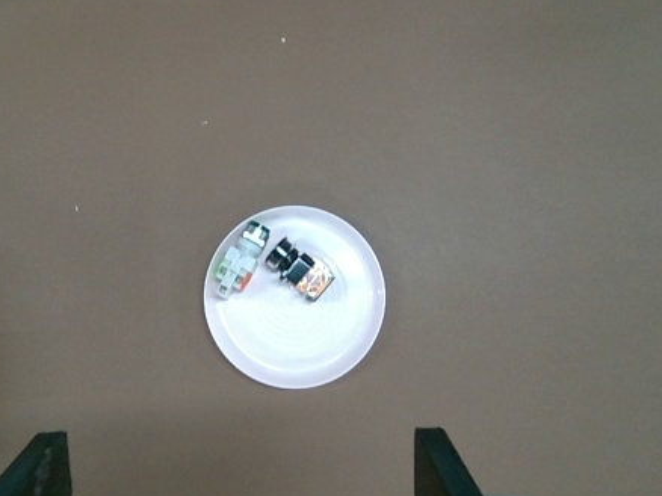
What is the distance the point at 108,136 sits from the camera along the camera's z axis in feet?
2.03

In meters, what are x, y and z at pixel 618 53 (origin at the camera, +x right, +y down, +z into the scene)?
(0.316, -0.214, 0.661)

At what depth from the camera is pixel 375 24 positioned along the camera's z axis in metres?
0.65

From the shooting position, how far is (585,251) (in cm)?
63.3

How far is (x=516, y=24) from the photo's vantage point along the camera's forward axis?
65.9 centimetres

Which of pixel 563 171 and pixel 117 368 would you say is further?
pixel 563 171

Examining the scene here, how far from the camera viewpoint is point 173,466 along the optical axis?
58.5 centimetres

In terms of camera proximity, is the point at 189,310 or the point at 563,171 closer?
the point at 189,310

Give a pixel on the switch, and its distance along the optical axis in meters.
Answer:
[304,274], 0.596 meters

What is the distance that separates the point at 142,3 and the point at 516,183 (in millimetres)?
459

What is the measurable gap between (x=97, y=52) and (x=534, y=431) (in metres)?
0.62

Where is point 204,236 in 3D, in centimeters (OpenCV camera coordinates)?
(-13.4, -1.2, 61.3)

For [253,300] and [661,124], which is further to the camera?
[661,124]

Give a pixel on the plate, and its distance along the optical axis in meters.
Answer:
(292,347), 0.604 meters

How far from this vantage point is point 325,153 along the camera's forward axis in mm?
630

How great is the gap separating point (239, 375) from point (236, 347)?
3.0 cm

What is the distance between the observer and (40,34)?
628 mm

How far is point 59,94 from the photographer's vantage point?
24.44 inches

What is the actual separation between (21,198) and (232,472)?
36.5 centimetres
